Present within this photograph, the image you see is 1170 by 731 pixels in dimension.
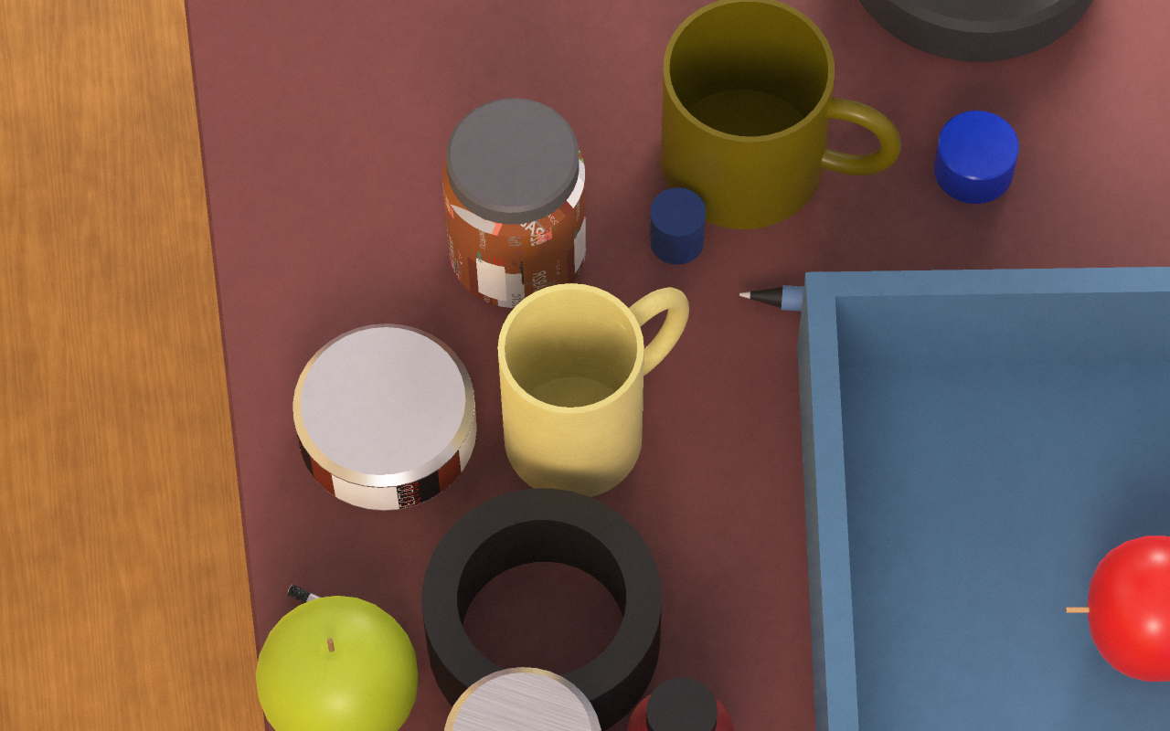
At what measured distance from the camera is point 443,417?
4.862 ft

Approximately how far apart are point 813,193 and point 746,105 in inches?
2.31

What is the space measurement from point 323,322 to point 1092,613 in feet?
1.299

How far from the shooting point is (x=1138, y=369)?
1526 mm

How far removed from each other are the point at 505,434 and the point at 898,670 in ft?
0.696

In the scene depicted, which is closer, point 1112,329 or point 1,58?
point 1112,329

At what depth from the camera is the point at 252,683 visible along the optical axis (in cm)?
225.3

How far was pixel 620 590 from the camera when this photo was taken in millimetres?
1456

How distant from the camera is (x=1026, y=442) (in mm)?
1509

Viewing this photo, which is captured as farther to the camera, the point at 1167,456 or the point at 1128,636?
the point at 1167,456

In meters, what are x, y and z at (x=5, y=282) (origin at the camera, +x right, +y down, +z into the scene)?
(-0.436, -0.062, 2.399)

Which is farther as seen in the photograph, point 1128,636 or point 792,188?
point 792,188

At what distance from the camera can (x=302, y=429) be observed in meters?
1.481

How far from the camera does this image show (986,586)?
1476mm

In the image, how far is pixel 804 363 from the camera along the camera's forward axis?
1485 mm

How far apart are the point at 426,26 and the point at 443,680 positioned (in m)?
0.365

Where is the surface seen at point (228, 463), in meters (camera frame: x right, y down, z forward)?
(-0.260, 0.072, 2.330)

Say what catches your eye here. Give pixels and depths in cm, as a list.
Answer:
- cylinder (677, 226): 153.4 cm
